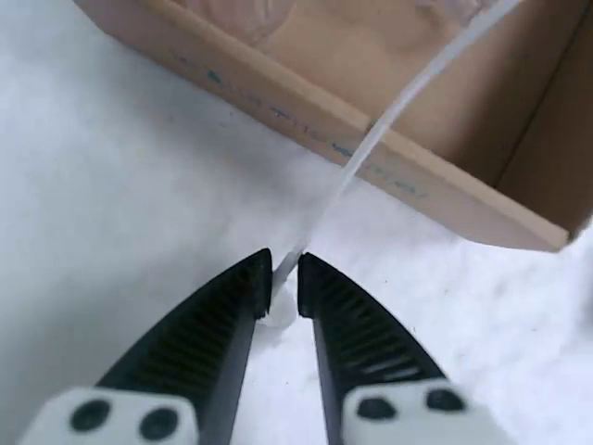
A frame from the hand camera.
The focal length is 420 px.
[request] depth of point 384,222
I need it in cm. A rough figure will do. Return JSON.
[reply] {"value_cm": 16}
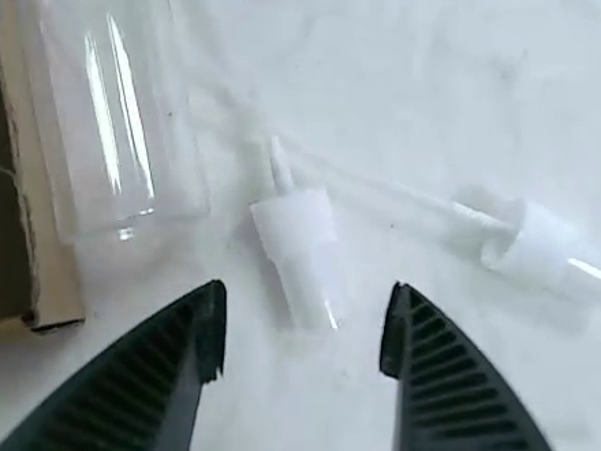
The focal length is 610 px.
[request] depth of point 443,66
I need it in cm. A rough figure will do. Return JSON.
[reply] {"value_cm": 21}
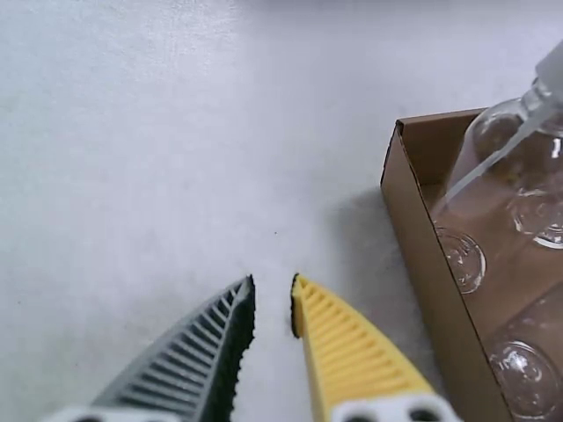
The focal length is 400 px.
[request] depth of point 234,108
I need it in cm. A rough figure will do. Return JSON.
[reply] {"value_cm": 27}
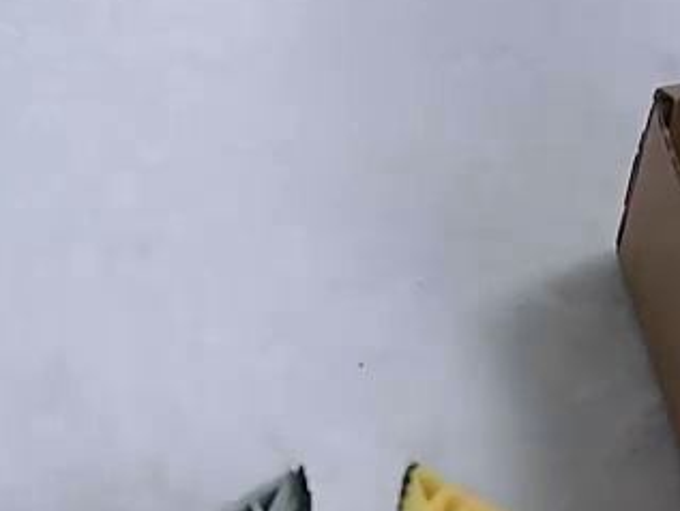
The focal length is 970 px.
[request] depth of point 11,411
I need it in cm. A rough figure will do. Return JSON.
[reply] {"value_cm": 21}
